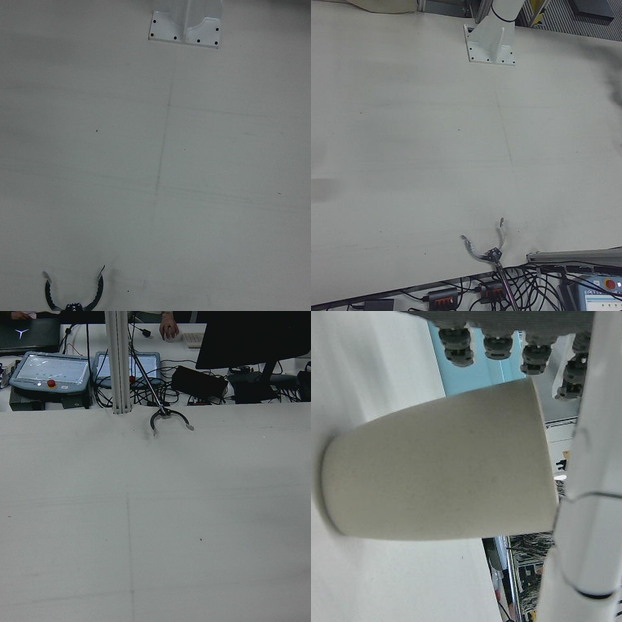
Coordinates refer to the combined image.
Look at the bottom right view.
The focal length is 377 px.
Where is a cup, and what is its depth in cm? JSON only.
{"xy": [440, 467], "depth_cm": 15.9}
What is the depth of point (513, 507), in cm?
15.9
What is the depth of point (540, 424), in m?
0.156
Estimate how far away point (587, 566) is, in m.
0.097
